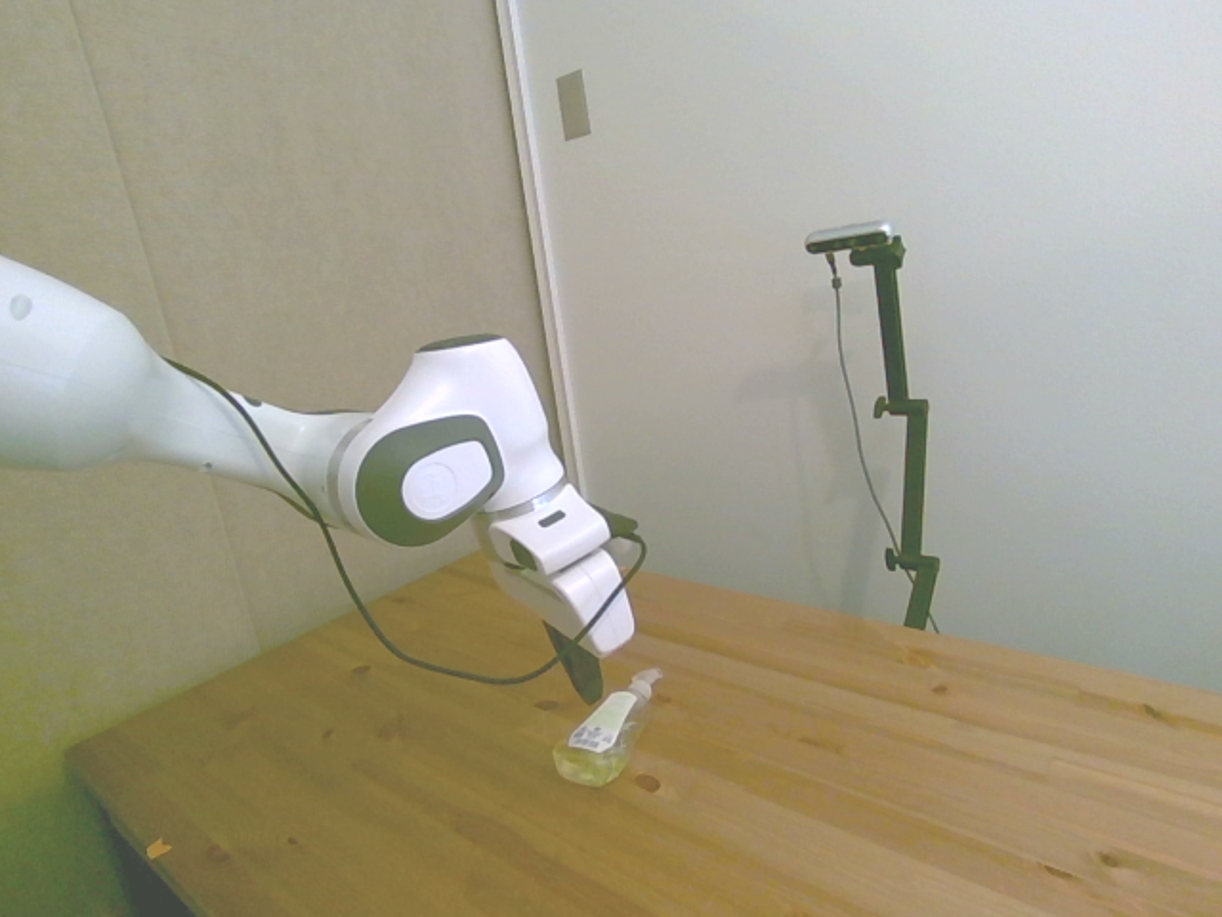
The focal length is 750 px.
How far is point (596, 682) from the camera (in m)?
0.682
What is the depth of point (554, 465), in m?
0.602
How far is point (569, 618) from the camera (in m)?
0.593
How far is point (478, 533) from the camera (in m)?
0.608
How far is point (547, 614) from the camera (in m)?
0.639
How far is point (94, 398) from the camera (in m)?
0.388
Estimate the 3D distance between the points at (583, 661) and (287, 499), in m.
0.282
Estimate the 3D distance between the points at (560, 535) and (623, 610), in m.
0.076
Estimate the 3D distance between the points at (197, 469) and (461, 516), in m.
0.189
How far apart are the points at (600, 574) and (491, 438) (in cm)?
13.0
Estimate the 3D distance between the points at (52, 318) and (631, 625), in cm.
40.9
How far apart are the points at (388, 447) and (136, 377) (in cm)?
14.7
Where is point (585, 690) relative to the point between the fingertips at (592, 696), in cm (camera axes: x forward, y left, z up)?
-1.9, 0.6, 1.1
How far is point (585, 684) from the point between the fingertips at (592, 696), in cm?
2.7
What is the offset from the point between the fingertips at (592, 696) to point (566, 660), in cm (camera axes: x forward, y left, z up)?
-1.7, 2.4, 3.8
